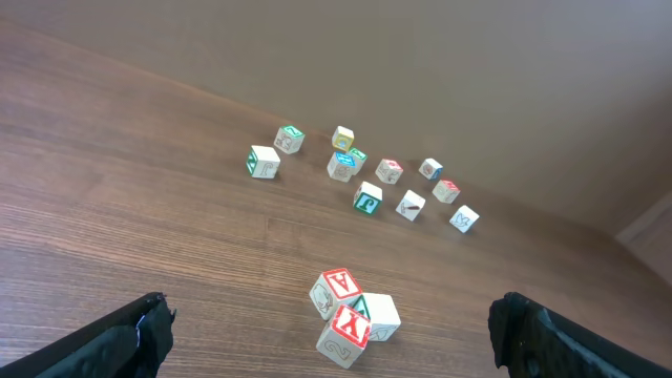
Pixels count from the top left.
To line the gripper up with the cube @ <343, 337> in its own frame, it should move 0.006m to the right and 0.138m down.
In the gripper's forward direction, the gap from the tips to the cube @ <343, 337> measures 0.109m.
